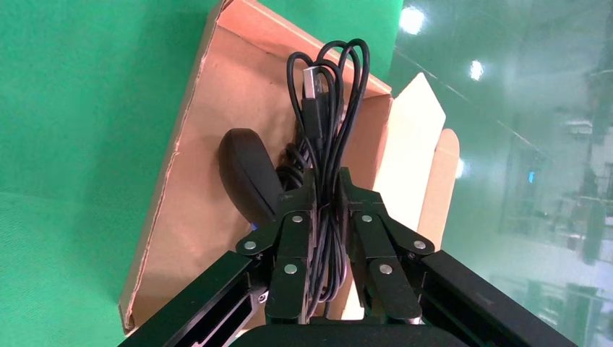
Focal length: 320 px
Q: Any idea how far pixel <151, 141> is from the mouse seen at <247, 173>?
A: 79 mm
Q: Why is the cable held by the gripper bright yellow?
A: It isn't yellow; it's black.
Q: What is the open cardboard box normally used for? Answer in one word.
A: Storage
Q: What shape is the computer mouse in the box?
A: It has a rounded, oval shape.
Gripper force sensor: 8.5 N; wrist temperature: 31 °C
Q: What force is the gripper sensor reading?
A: 8.5 N
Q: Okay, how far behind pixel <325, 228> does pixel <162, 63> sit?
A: 102 mm
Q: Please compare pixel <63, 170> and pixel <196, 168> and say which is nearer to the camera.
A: pixel <63, 170>
